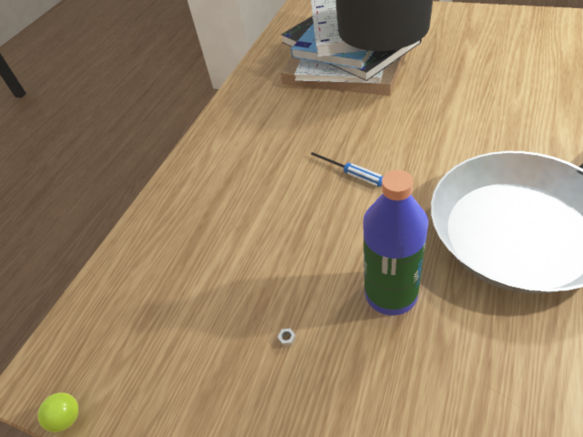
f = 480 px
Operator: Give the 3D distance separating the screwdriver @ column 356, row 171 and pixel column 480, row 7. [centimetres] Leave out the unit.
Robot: 59.2
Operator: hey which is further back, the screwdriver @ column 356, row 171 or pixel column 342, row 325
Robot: screwdriver @ column 356, row 171
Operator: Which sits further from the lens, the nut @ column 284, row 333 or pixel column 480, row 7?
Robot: pixel column 480, row 7
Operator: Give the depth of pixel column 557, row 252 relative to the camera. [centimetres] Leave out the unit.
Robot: 63.3
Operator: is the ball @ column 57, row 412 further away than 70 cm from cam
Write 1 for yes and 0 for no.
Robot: 0
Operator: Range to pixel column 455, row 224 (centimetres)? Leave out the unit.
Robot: 68.4
